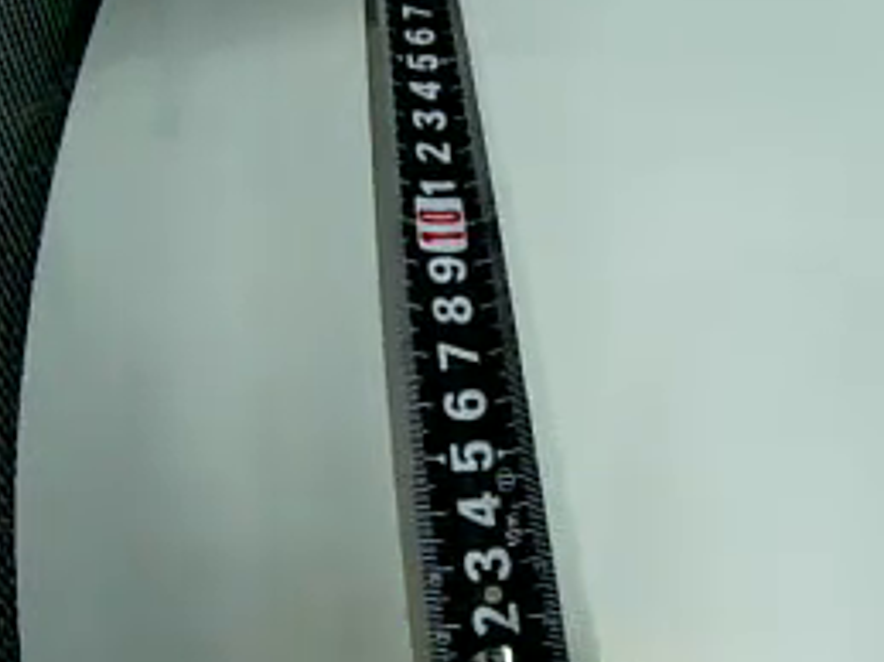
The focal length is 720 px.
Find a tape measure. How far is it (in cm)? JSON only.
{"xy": [472, 482], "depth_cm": 12.0}
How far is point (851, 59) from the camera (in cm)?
18.2
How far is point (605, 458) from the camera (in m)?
0.14
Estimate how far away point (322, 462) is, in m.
0.14
